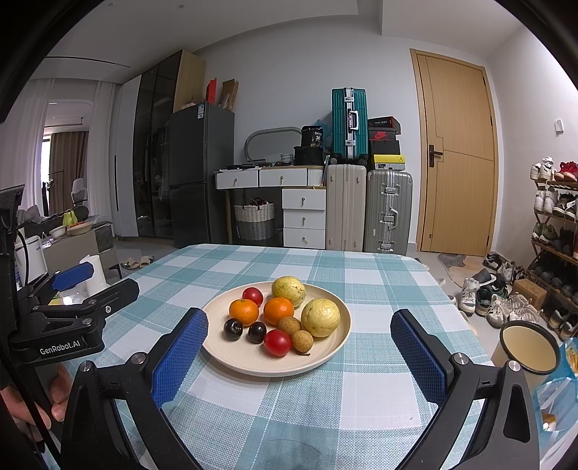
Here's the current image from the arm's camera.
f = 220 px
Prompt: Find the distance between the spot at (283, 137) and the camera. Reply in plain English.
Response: The camera sees the spot at (283, 137) at a depth of 210.8 cm.

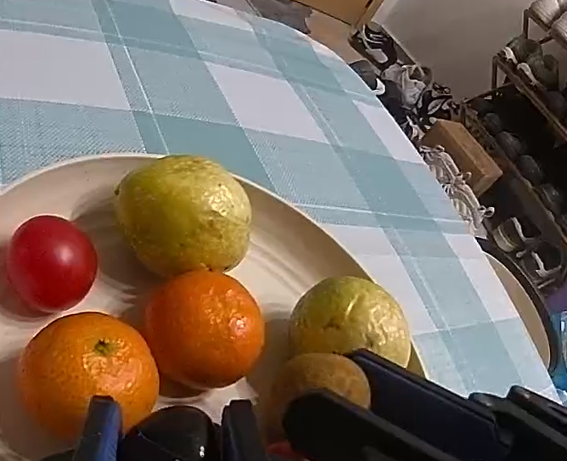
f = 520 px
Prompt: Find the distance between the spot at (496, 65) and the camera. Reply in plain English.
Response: The camera sees the spot at (496, 65) at a depth of 193.3 cm.

